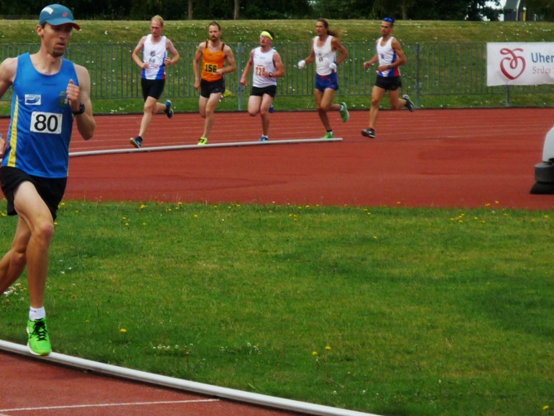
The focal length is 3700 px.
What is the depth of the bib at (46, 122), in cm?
1820.0
